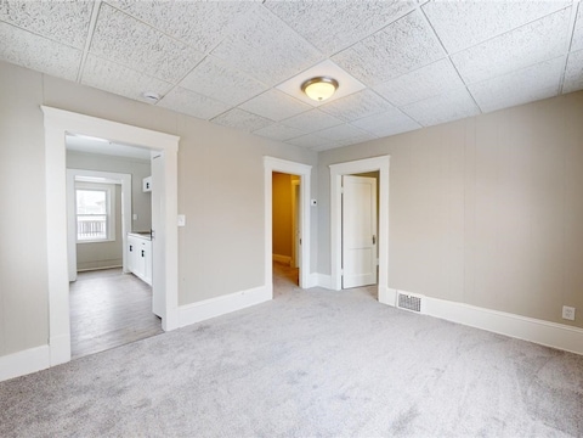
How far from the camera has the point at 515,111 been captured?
9.69ft

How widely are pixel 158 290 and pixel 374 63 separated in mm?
3346

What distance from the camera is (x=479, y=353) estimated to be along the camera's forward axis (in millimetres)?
2597

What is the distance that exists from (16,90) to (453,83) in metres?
3.64

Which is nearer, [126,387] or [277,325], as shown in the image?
[126,387]

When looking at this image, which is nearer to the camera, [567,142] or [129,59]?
[129,59]

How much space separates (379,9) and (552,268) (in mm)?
2938

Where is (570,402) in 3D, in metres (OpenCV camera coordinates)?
(1.94, 1.27, 1.93)

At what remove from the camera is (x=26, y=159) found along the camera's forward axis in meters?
2.25

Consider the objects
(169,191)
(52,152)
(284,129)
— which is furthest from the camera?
(284,129)

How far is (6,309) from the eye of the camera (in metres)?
2.20

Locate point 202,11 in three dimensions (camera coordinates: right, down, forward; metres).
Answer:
(-0.52, -1.21, 1.63)

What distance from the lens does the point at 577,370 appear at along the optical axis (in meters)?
2.31

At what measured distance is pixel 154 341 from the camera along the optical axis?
9.31 feet

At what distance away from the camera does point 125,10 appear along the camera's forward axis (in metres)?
1.62

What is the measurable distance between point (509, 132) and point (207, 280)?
3.86m

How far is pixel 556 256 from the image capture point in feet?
8.99

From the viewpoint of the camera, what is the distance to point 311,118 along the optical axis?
336cm

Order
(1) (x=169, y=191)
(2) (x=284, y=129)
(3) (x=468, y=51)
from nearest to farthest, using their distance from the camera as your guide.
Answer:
(3) (x=468, y=51), (1) (x=169, y=191), (2) (x=284, y=129)

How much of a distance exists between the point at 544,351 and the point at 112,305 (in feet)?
16.8

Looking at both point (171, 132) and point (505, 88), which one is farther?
point (171, 132)

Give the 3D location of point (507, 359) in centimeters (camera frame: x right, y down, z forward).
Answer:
(194, 126, 249)

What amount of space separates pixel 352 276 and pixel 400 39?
12.4ft
